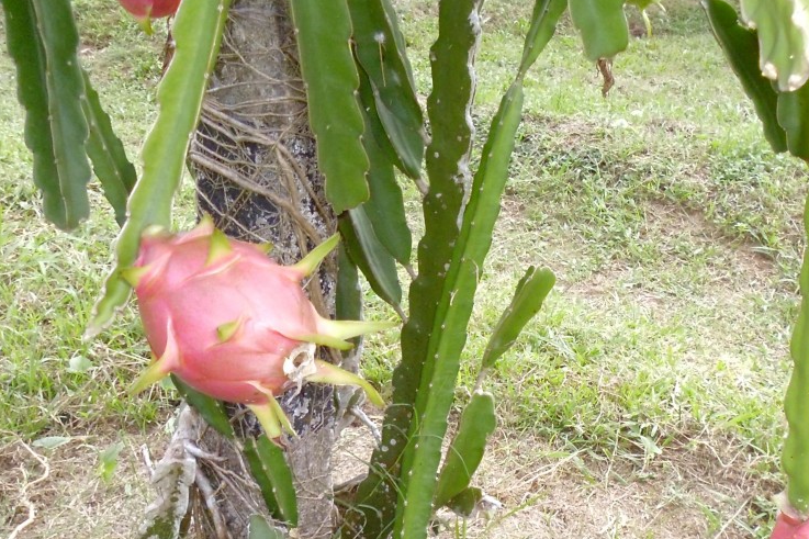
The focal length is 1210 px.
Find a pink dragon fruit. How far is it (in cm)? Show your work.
Pixel: (234, 318)
Edge pixels: (136, 264), (379, 401)
Size in pixels = √((379 - 136)² + (401 - 264)²) = 279 px
Real size ≈ 13.0 cm
Distance = focal length · real size / size in pixels = 1210 · 13.0 / 279 = 56.4 cm
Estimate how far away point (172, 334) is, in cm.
55.8
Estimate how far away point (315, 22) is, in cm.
74.6
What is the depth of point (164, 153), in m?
0.59
